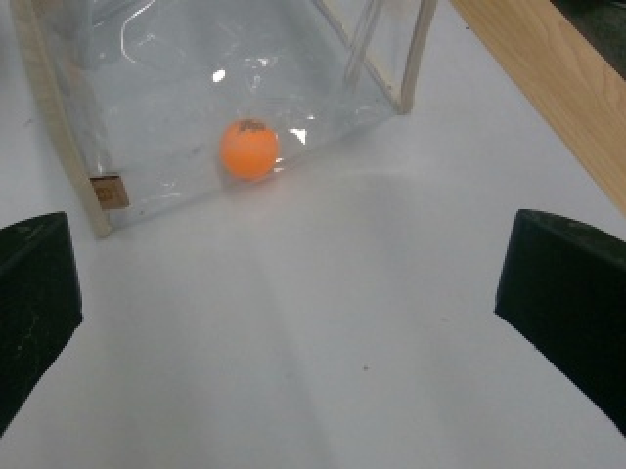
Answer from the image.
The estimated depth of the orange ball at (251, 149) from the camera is 11.0 inches.
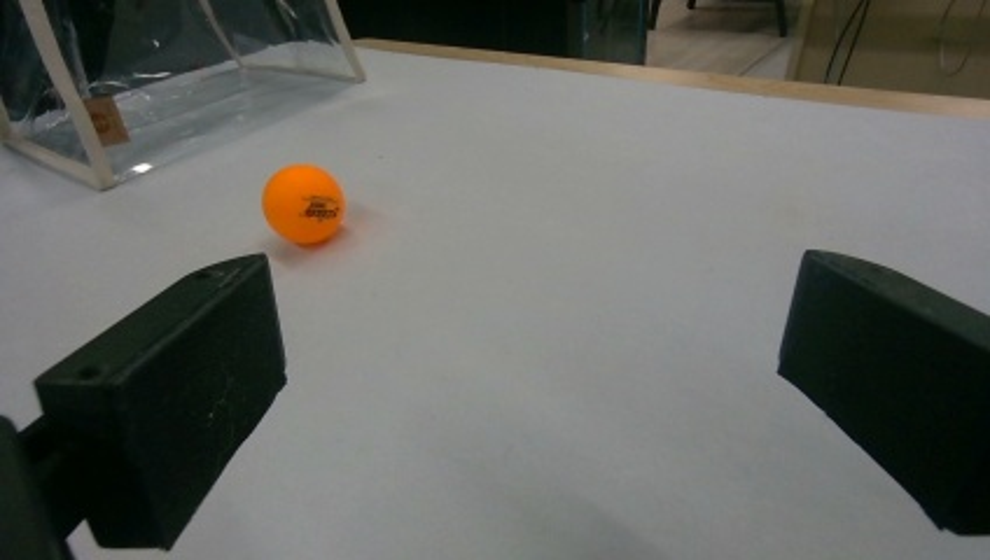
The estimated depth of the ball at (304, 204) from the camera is 9.7 inches.
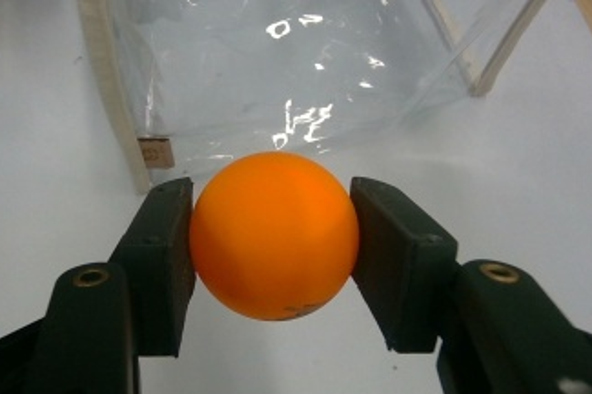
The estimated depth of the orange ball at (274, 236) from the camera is 3.5 inches.
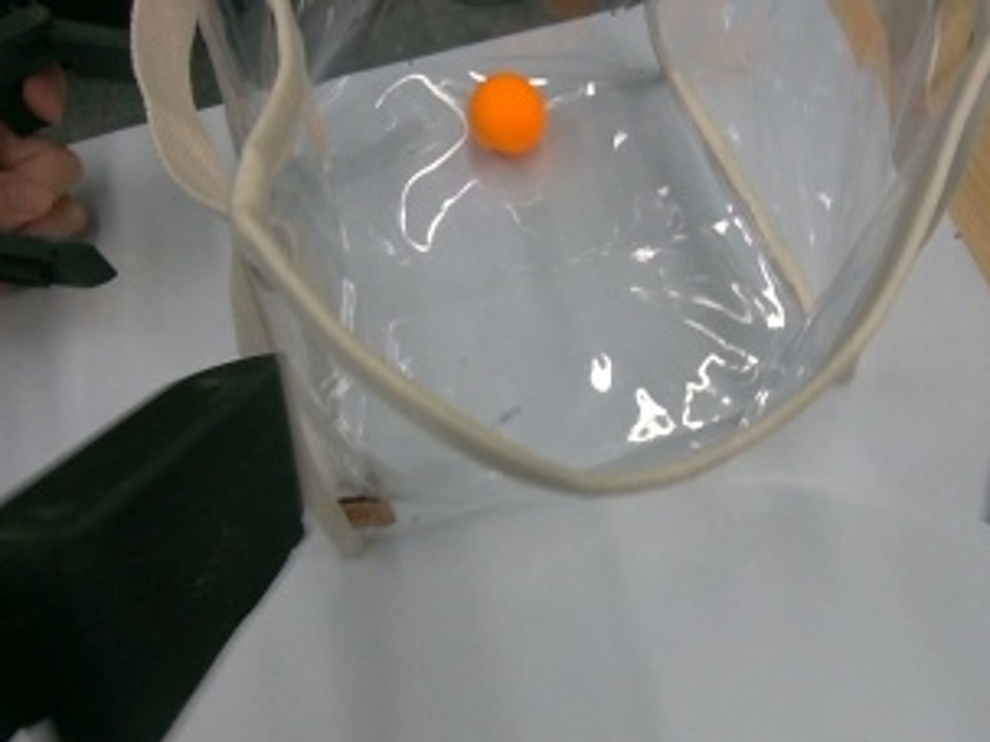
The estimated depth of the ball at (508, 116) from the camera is 14.2 inches.
